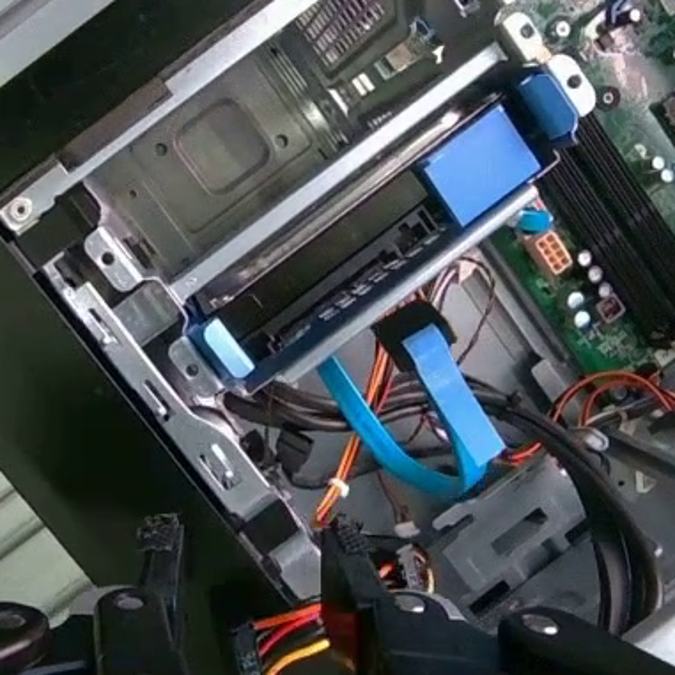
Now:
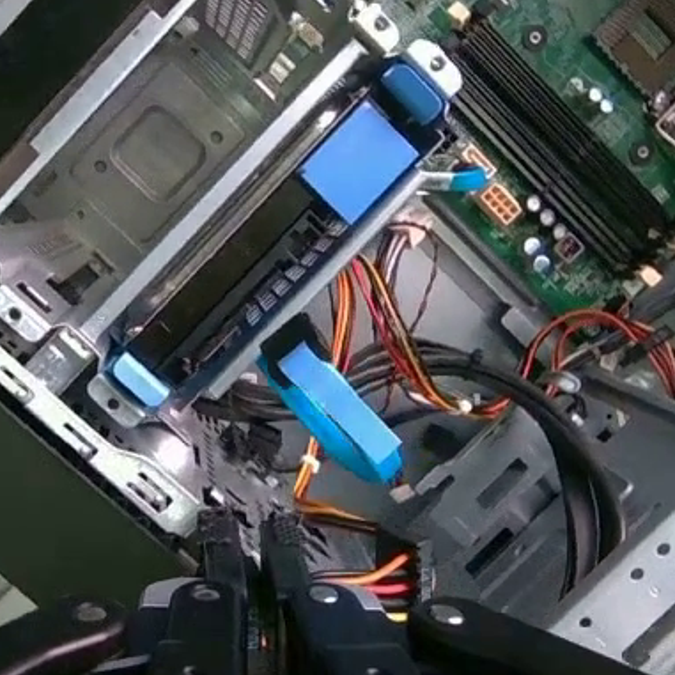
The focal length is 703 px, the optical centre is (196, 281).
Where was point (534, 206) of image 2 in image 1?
[584, 261]
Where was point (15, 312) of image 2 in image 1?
[108, 257]
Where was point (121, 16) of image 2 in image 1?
out of view
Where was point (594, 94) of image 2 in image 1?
[657, 162]
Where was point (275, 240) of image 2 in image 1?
[383, 229]
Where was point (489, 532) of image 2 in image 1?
[493, 581]
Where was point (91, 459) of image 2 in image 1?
[164, 423]
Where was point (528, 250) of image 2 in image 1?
[571, 304]
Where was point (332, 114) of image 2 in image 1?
[455, 116]
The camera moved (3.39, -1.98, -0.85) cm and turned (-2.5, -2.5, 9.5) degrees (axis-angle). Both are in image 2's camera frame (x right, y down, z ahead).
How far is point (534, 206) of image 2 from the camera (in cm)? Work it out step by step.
Same point in image 1: (584, 261)
Lens distortion: small
With the camera's turn undone = (584, 261) rotated by (2.5, 2.5, -9.5) degrees = (615, 161)
Parallax in x = 615 - 534 = 81 px
Pixels from centre = 615 - 196 = 419 px
Depth = (focal length * move right - pixels from centre * move ahead) / parallax = (703 * 3.39 - 419 * (-0.85)) / 81 = (2383.17 - (-356.15)) / 81 = 2739.32 / 81 = 33.8 cm
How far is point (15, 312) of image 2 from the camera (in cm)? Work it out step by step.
Same point in image 1: (108, 257)
Lens distortion: small
With the camera's turn undone = (108, 257) rotated by (2.5, 2.5, -9.5) degrees = (133, 239)
Parallax in x = 133 - 15 = 118 px
Pixels from centre = 133 - 196 = -63 px
Depth = (focal length * move right - pixels from centre * move ahead) / parallax = (703 * 3.39 - (-63) * (-0.85)) / 118 = (2383.17 - 53.55) / 118 = 2329.62 / 118 = 19.7 cm
